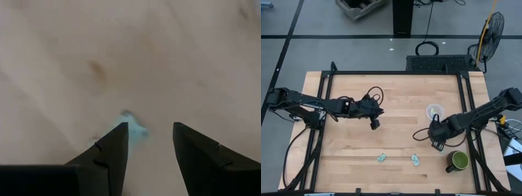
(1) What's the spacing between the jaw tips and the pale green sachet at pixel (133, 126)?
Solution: 6.7 cm.
